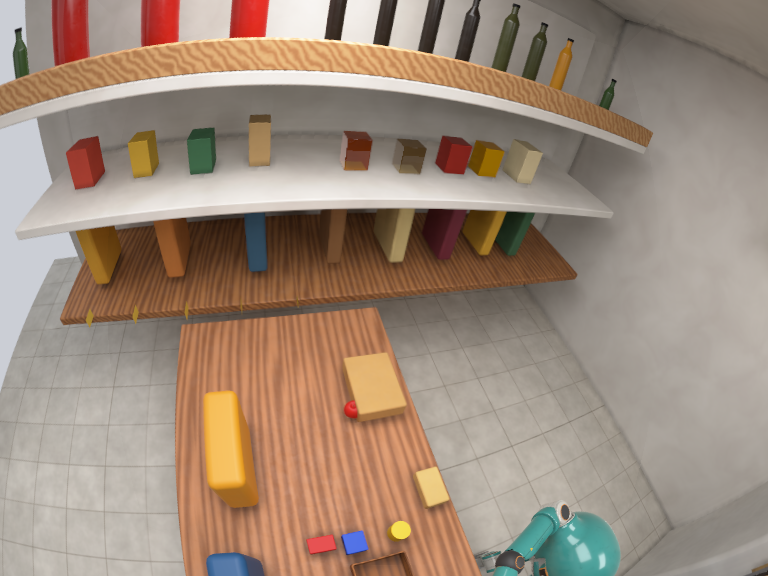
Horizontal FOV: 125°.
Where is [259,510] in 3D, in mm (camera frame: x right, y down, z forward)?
(-475, 848, 1103)

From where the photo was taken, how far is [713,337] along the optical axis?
1.710 metres

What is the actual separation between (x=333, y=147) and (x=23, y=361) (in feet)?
10.498

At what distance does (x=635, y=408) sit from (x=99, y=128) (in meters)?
4.504

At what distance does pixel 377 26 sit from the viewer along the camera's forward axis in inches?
53.51

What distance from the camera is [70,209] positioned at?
1.174 m

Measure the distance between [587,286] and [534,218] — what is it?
2.845 feet

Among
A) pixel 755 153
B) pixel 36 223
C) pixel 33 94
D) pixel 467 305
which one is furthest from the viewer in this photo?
pixel 467 305

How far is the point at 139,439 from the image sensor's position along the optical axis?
183.5 cm

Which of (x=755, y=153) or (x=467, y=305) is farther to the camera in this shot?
(x=467, y=305)

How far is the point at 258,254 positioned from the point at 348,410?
0.993 m

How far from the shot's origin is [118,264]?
1.807 metres

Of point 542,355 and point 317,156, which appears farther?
point 542,355

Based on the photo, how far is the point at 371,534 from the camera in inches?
43.95

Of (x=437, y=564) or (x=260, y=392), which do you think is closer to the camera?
(x=437, y=564)

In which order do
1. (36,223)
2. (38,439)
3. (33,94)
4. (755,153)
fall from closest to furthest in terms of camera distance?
(33,94) < (36,223) < (755,153) < (38,439)

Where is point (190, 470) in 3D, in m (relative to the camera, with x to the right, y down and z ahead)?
(-0.781, 0.737, 1.145)

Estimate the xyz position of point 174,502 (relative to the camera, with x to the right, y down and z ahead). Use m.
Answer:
(-1.284, 1.315, 1.617)

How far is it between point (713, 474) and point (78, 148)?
4514mm

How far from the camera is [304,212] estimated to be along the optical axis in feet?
8.200

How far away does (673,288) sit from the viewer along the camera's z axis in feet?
6.704

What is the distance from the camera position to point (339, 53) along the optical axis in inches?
42.57

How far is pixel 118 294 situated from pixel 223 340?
2.501ft
